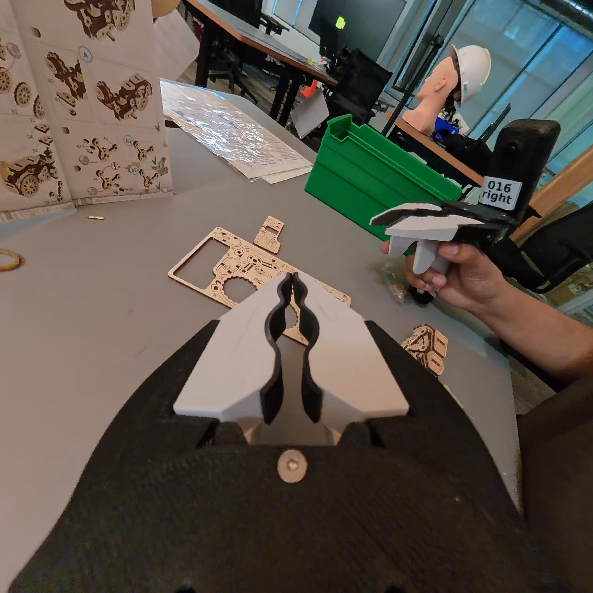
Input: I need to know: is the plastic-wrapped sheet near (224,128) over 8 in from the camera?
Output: yes
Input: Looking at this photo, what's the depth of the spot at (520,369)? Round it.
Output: About 65 in.
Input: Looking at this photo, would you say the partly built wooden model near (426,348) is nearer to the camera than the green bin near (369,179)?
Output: yes
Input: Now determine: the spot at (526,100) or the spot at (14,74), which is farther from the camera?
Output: The spot at (526,100), it's more distant.
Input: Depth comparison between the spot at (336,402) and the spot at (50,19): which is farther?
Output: I'd go with the spot at (50,19).
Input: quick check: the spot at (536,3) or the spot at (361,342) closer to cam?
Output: The spot at (361,342) sits closer.
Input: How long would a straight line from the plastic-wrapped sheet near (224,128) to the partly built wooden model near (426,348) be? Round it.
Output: Just about 19 in.
